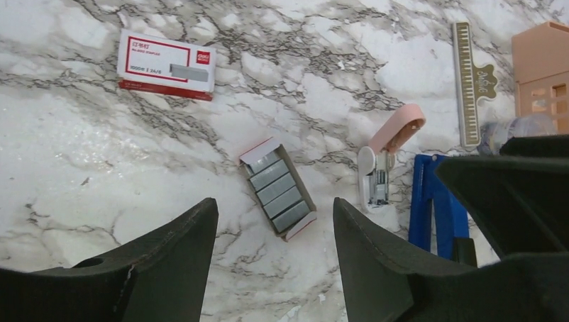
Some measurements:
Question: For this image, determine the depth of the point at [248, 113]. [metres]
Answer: It's about 0.266 m away.

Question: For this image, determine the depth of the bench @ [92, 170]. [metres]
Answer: It's about 0.221 m away.

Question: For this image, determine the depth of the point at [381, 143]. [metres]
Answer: It's about 0.272 m away.

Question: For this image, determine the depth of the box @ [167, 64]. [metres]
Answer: It's about 0.230 m away.

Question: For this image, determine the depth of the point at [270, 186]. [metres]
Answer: It's about 0.263 m away.

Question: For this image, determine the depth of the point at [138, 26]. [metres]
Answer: It's about 0.239 m away.

